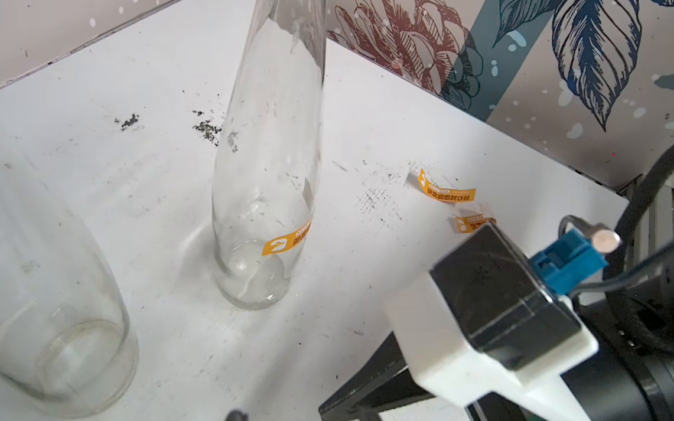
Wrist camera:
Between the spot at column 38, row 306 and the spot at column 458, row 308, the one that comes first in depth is the spot at column 458, row 308.
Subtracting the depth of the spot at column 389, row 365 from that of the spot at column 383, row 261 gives 8.6 inches.
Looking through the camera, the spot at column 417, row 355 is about 4.7 inches away.
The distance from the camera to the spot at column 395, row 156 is 20.4 inches.
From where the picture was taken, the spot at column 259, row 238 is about 10.4 inches away.
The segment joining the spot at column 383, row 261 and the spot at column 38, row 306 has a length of 12.3 inches.
